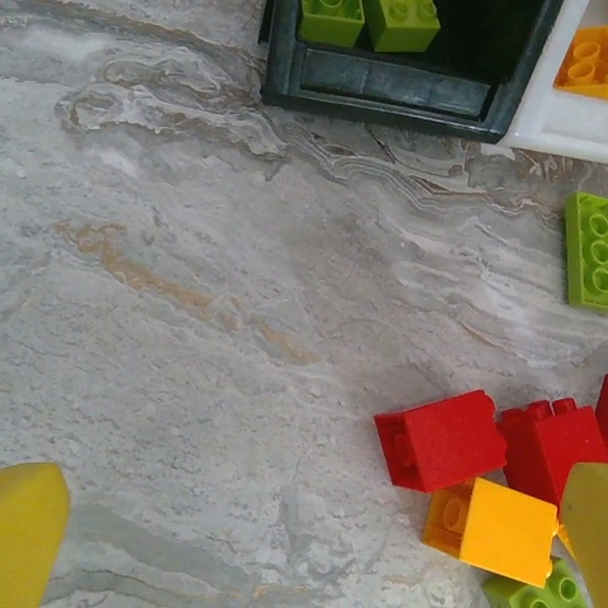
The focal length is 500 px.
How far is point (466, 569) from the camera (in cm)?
21.6
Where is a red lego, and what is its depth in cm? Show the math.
Pixel: (441, 443)
Opposite edges: (385, 458), (496, 428)
Apparent span = sqrt((496 - 385)^2 + (458 - 428)^2) = 115 px
True span: about 4.9 cm
Distance = focal length * true span / apparent span = 500 * 4.9 / 115 = 21.3 cm
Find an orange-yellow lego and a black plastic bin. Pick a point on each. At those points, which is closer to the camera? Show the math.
Orange-yellow lego: pixel (483, 522), depth: about 19.0 cm
Black plastic bin: pixel (460, 89), depth: about 22.9 cm
Comparison: 19.0 < 22.9
Closer to the camera: orange-yellow lego
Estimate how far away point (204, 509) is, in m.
0.196
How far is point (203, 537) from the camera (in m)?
0.194
